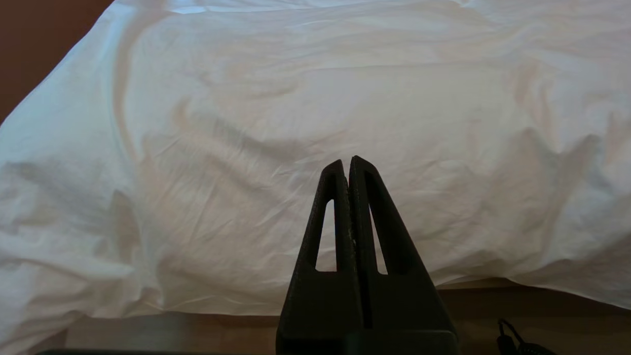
The camera depth at the duvet at x=317, y=124 is 36 cm.
The camera depth at pixel x=18, y=47 is 121 cm.
The camera depth at pixel x=174, y=83 is 41 cm.
The camera depth at pixel x=250, y=249 is 37 cm.
The camera depth at pixel x=503, y=102 is 35 cm.
The camera depth at pixel x=189, y=74 is 42 cm.
The distance from the camera to pixel x=270, y=246 comes out to 37 cm.
The estimated depth of pixel x=48, y=271 from the camera is 38 cm.
